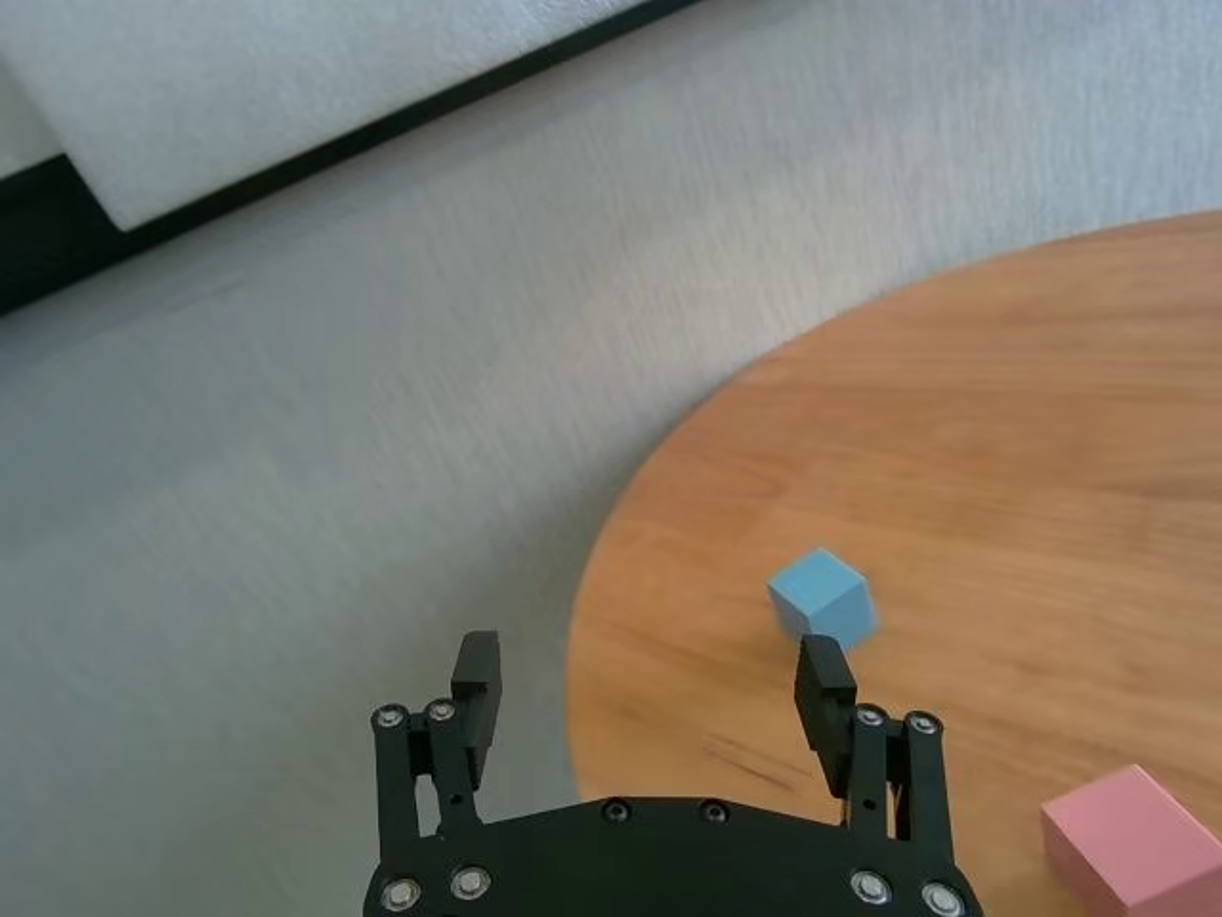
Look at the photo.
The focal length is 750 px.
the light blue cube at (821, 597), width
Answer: Approx. 40 mm
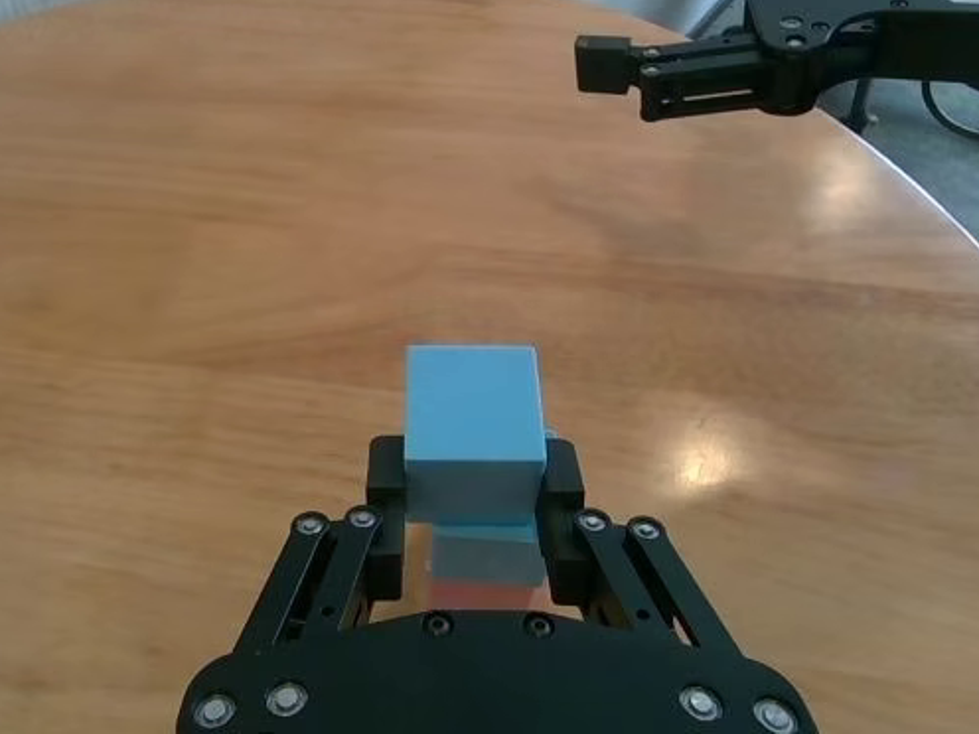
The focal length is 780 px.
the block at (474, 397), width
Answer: Approx. 29 mm
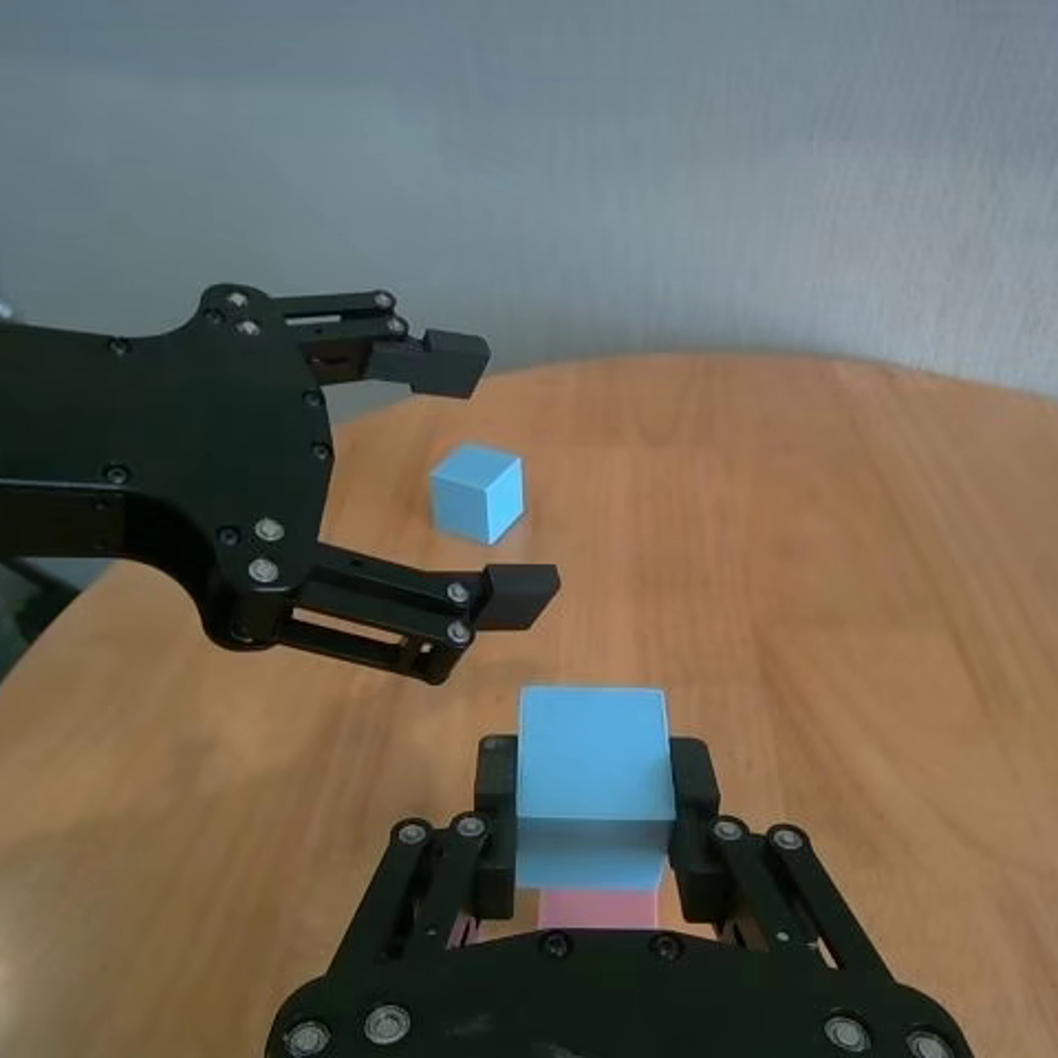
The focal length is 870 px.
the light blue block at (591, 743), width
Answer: Approx. 29 mm
